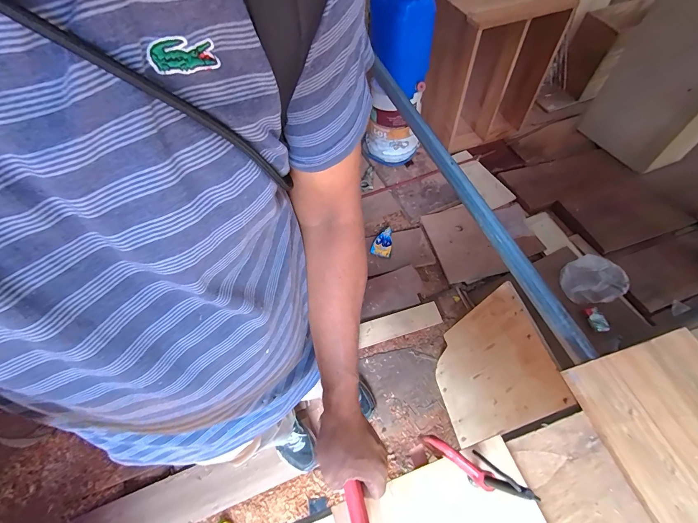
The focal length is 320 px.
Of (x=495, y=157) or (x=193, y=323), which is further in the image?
(x=495, y=157)

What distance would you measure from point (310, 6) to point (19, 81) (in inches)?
5.24

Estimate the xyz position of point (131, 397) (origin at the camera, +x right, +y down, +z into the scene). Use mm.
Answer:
(-146, 92, 218)

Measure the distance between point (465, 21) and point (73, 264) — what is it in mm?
1663

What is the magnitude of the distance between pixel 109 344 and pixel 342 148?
209 mm

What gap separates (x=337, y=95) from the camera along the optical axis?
0.776 ft

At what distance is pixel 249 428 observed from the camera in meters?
0.435

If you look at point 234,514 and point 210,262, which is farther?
point 234,514

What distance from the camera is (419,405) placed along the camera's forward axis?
3.758 ft

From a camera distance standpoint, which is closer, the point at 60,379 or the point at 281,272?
the point at 60,379

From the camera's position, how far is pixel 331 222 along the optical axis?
13.25 inches

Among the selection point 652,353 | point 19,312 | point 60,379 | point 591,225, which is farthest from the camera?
point 591,225

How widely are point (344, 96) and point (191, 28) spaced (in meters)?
0.120

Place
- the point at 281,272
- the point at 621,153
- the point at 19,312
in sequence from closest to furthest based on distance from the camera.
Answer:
the point at 19,312
the point at 281,272
the point at 621,153

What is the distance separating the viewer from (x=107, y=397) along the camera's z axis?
20.9cm

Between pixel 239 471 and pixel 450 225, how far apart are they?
1.265 metres

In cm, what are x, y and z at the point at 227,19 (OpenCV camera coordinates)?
(-5.5, -10.9, 14.7)

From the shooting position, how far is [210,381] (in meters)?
0.245

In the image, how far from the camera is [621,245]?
1.364m

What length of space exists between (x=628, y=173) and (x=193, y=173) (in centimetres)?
193.3

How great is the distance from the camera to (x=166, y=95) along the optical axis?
143 millimetres

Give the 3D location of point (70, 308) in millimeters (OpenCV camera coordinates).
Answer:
(-142, 24, 166)

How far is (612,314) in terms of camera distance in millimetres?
1209
